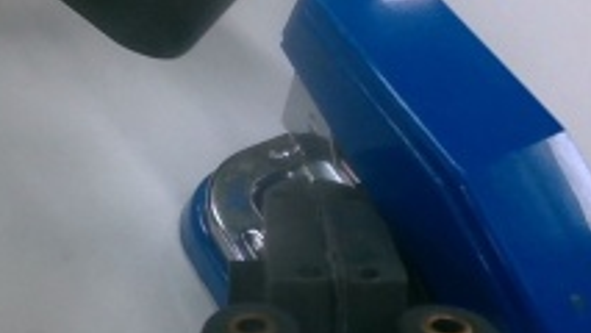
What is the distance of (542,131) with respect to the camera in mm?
89

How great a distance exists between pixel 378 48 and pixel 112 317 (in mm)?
73

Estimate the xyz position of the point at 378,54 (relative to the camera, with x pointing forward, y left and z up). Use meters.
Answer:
(0.092, -0.012, 0.017)

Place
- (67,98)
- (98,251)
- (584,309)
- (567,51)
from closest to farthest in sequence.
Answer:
(584,309) → (98,251) → (67,98) → (567,51)

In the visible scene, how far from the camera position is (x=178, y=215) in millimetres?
136

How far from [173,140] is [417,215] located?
0.281ft

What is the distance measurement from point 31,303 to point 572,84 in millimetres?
166

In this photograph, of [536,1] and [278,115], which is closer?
[278,115]

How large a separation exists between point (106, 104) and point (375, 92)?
0.088m

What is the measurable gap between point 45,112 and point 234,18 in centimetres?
6.5

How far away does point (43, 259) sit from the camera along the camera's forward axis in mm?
122

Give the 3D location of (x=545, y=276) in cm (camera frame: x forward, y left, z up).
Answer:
(7.9, -3.2, -1.4)

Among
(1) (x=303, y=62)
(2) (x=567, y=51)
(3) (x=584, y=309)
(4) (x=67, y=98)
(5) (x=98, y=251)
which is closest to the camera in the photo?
(3) (x=584, y=309)

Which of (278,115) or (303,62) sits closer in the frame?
(303,62)

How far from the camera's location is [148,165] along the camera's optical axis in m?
0.143

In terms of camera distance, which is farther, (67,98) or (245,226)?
(67,98)

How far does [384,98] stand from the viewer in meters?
0.088

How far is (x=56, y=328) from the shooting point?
0.373 ft

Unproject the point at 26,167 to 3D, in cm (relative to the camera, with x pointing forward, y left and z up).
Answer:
(13.6, 6.3, 0.0)

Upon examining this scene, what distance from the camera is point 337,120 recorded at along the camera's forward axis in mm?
87

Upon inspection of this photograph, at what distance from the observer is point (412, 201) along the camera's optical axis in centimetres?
8.0

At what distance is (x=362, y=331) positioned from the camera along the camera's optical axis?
0.069 metres

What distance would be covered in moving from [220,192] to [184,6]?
0.137 ft
